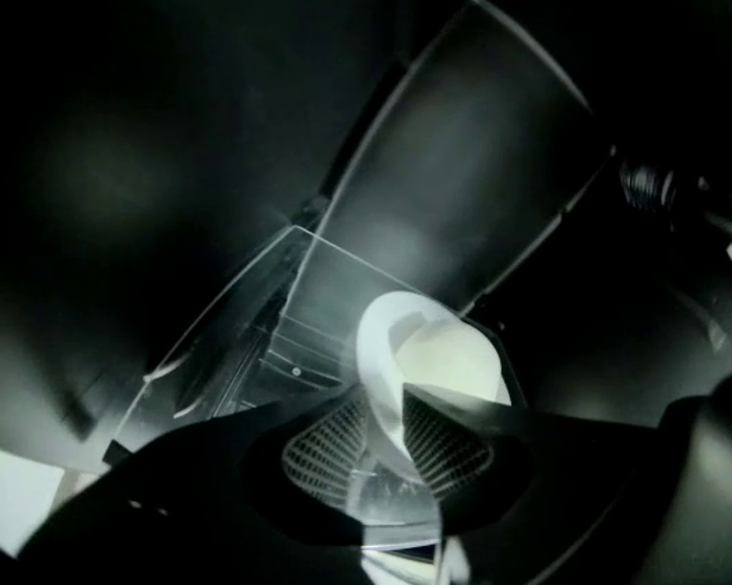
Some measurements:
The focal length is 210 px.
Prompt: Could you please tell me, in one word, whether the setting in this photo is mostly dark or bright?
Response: Dark

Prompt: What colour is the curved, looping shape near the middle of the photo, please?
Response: The curved, looping shape is white.

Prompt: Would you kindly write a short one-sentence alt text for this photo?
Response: A dim, blurry wrist-camera view shows a pale curved object behind a gripper with ribbed fingertips, with transparent panels beyond it.

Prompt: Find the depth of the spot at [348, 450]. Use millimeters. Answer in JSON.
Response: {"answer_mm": 93}

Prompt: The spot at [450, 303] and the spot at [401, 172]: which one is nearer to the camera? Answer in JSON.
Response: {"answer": "spot at [401, 172]"}

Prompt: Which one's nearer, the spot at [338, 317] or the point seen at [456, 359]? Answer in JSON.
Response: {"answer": "point seen at [456, 359]"}

